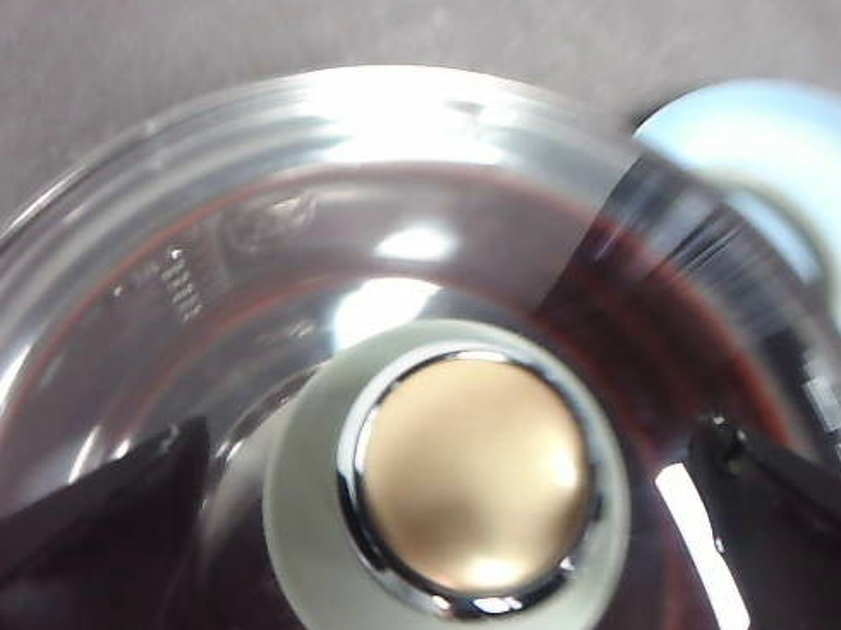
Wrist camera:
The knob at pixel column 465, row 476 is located 1 centimetre from the end effector's fingertips.
